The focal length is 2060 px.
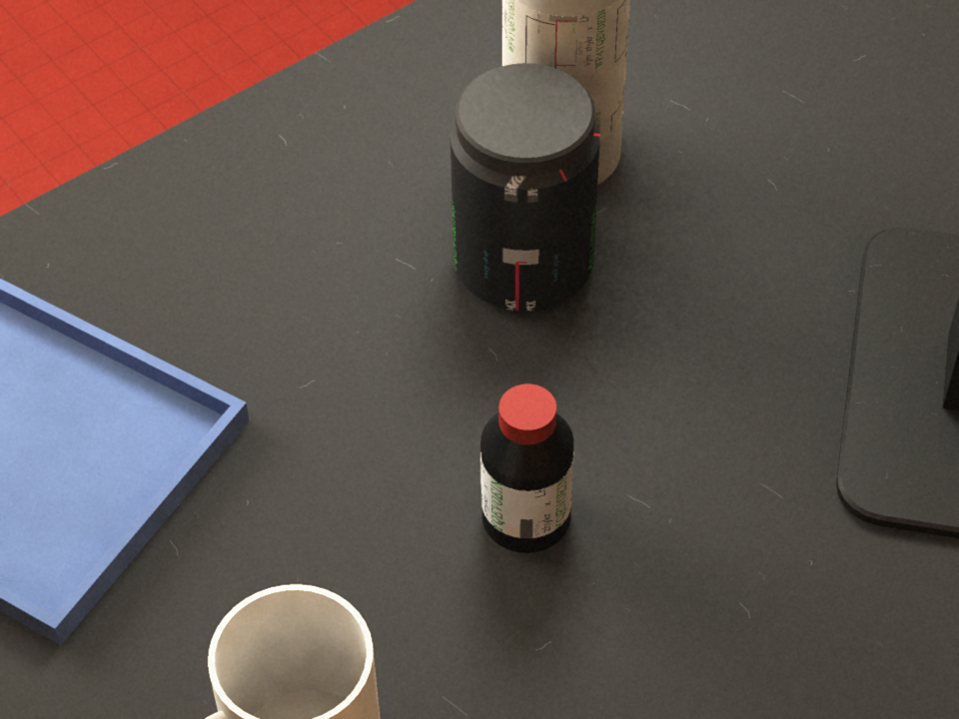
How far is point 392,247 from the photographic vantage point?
128.0 centimetres

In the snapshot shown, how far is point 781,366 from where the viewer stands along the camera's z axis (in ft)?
3.999

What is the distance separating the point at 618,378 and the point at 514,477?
153mm

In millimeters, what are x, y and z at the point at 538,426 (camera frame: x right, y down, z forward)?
(31, 35, 1068)

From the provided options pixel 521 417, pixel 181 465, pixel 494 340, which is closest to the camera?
pixel 521 417

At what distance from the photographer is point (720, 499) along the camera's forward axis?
45.71 inches

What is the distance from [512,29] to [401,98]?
6.28 inches

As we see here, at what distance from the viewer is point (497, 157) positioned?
3.759ft

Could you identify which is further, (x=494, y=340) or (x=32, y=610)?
(x=494, y=340)

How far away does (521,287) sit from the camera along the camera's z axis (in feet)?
4.011

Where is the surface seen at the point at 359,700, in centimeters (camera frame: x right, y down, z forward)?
(-5.7, 16.1, 97.6)

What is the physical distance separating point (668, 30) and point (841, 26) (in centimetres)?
11.7

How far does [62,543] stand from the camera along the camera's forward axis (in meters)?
1.144

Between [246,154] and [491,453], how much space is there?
13.41 inches

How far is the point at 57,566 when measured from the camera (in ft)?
3.723

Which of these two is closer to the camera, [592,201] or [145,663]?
[145,663]

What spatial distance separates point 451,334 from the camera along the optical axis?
123.7 centimetres

